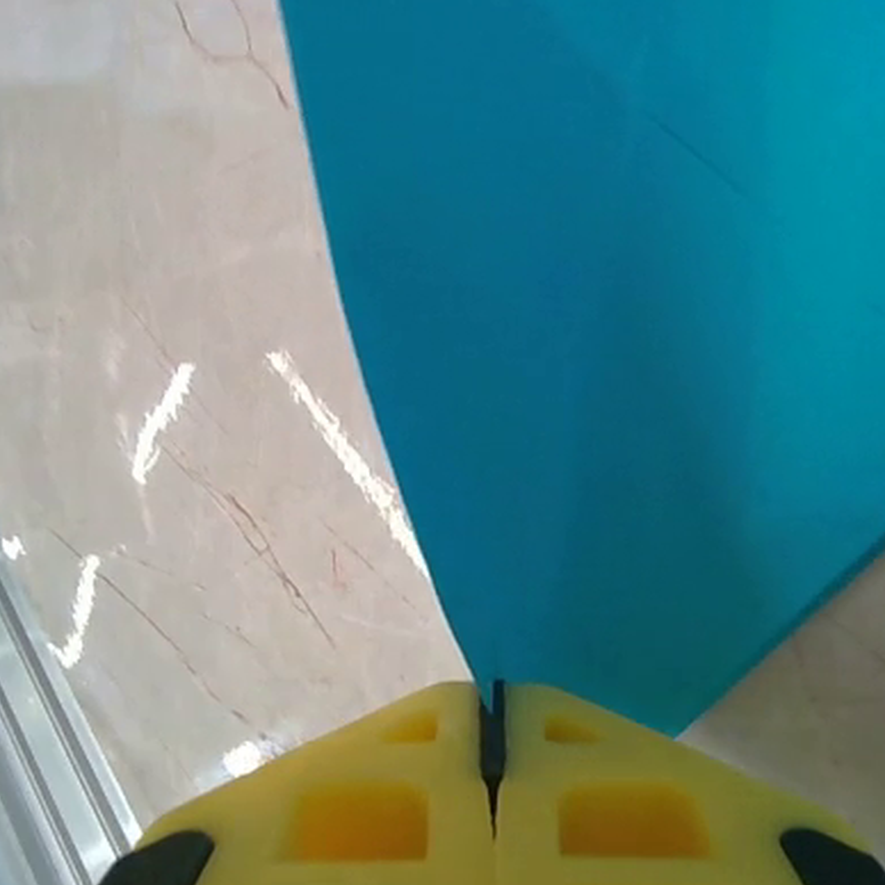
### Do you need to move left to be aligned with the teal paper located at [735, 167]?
no

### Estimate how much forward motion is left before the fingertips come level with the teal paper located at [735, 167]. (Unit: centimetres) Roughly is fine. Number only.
2

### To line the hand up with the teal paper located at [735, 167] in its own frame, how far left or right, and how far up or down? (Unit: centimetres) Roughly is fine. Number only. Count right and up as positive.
(2, 5)

